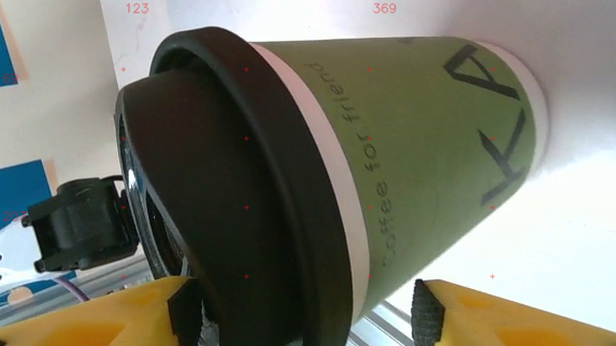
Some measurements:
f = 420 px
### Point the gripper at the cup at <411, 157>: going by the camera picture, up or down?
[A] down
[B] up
B

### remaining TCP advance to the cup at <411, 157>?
1.3 cm

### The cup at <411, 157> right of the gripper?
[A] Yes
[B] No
A

